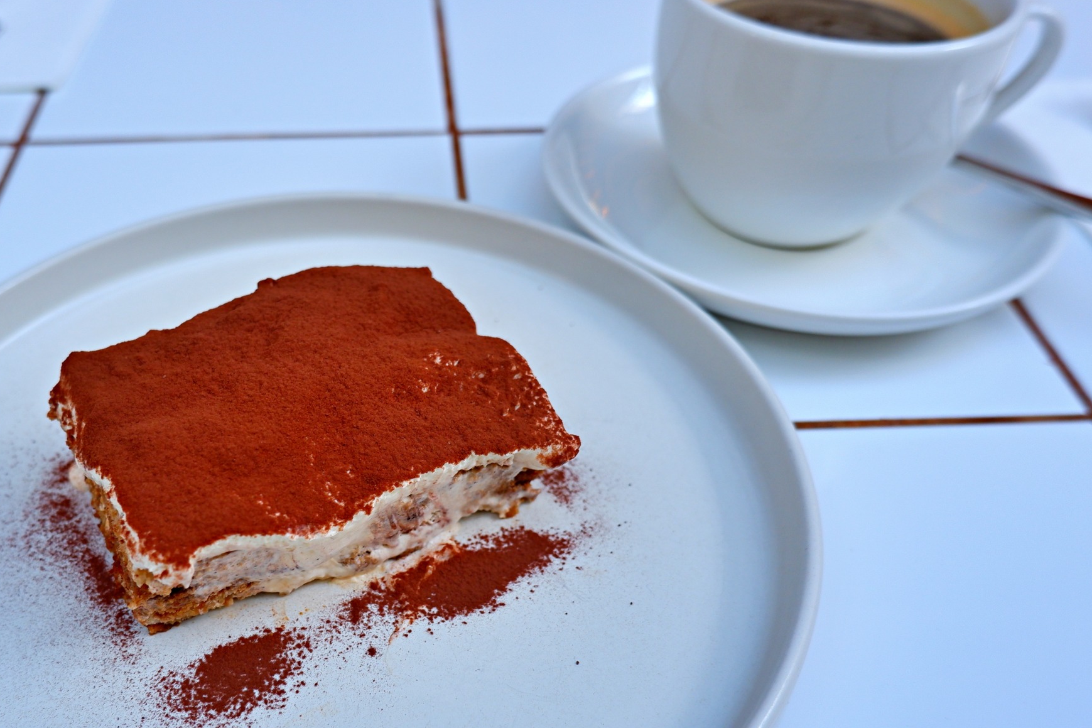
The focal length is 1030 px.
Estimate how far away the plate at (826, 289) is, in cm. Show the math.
Opposite edges: (549, 126), (1032, 282)
Actual span: about 15.6 cm
Apparent span = sqrt((1032 - 549)^2 + (282 - 126)^2) = 508 px
Distance = focal length * actual span / apparent span = 1030 * 15.6 / 508 = 31.6 cm
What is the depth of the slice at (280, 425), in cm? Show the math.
Opposite edges: (99, 526), (529, 365)
Actual span: about 10.3 cm
Apparent span = sqrt((529 - 99)^2 + (526 - 365)^2) = 459 px
Distance = focal length * actual span / apparent span = 1030 * 10.3 / 459 = 23.1 cm
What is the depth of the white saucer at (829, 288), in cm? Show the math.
Opposite edges: (545, 135), (1022, 292)
Actual span: about 15.5 cm
Apparent span = sqrt((1022 - 545)^2 + (292 - 135)^2) = 502 px
Distance = focal length * actual span / apparent span = 1030 * 15.5 / 502 = 31.8 cm
